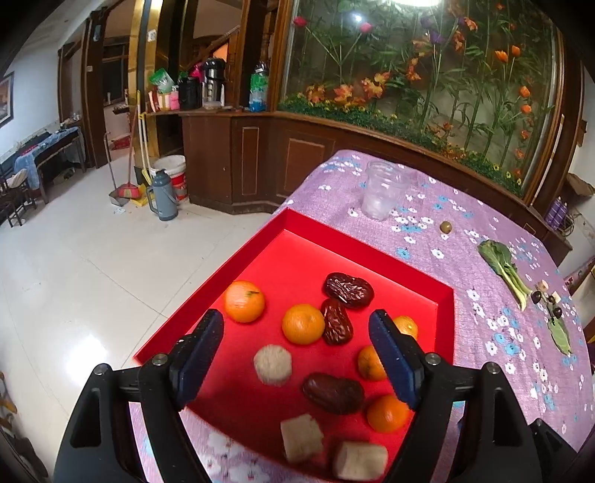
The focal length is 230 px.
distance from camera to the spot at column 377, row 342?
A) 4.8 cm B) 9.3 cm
B
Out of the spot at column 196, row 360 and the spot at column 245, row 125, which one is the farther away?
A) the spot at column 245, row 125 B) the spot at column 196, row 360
A
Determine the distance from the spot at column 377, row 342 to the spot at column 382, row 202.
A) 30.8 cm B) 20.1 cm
A
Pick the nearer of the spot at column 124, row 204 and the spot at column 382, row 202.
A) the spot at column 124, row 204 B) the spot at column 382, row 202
B
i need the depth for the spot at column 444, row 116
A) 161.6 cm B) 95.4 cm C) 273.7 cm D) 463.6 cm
B
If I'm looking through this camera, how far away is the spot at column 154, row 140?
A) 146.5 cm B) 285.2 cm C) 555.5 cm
A
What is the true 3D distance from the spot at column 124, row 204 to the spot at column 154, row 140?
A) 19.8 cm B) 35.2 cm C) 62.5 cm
C
